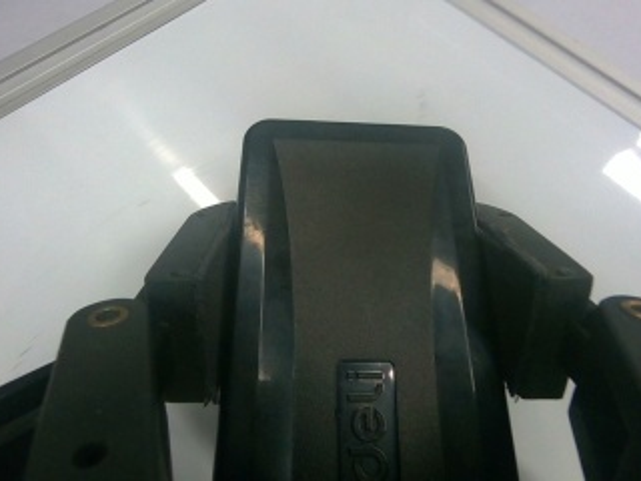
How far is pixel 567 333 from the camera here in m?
0.071

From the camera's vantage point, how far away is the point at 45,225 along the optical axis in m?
0.117

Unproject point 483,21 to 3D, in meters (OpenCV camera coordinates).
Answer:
(0.062, -0.083, 0.165)

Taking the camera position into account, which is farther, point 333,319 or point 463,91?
point 463,91

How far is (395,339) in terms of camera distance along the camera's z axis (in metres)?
0.075

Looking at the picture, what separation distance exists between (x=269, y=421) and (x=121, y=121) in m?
0.106

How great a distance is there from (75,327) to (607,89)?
179mm

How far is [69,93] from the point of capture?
13.7 cm

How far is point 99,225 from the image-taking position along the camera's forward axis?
118 mm

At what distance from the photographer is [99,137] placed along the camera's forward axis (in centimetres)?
13.0

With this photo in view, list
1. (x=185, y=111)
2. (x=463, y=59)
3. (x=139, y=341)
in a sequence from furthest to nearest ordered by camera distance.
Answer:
(x=463, y=59) → (x=185, y=111) → (x=139, y=341)

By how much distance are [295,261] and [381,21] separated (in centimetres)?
12.1

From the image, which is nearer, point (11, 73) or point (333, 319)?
point (333, 319)

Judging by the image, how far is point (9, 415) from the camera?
0.063 m

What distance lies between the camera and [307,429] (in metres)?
0.068

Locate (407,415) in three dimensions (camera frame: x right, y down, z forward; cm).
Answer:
(1.4, 2.8, 6.9)

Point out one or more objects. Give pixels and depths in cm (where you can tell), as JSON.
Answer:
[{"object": "glossy board", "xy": [45, 219], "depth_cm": 11.8}, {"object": "black board eraser", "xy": [355, 231]}]
